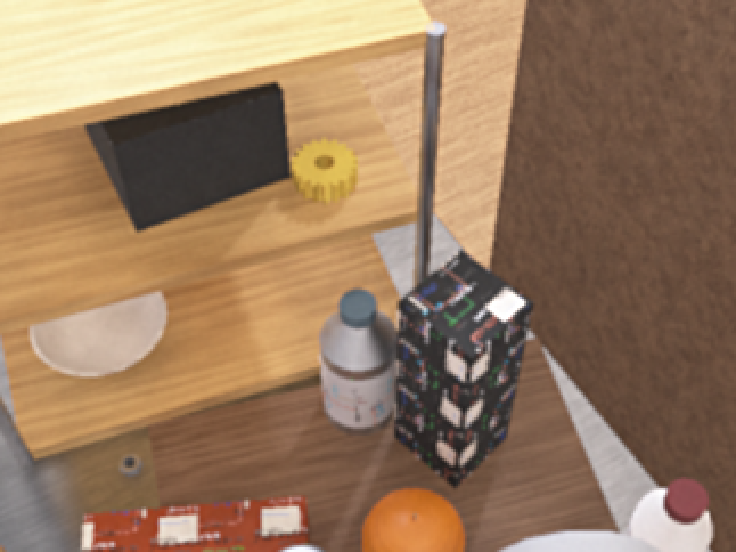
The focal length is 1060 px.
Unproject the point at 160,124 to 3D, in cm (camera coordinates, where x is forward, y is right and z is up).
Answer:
(77.1, -14.7, 10.8)

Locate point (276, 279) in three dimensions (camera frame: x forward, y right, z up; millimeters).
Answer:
(1032, -87, -3)

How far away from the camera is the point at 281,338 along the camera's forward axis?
0.990m

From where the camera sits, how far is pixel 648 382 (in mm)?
1533

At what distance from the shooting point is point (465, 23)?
238.4 centimetres

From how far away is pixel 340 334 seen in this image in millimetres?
851

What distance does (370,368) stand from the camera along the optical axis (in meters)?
0.857

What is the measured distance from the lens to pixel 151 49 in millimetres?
692

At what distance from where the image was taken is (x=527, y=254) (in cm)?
171.2

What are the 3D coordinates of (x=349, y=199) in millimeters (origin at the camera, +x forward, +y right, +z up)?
(854, -14, 61)

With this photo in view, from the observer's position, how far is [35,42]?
0.696 m

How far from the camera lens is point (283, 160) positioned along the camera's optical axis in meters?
0.849
